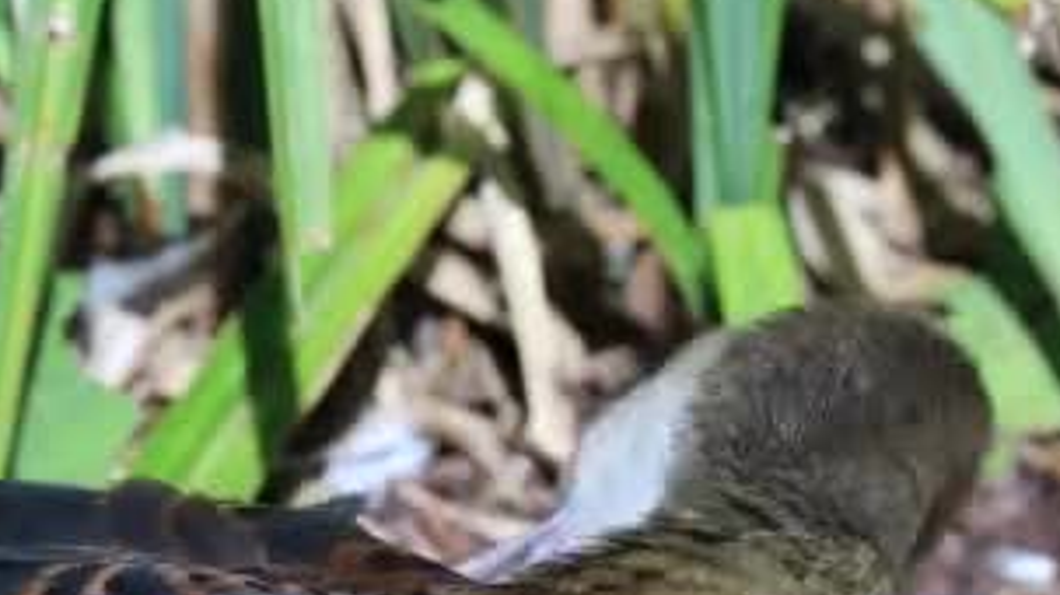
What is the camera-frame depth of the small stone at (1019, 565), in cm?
352.5
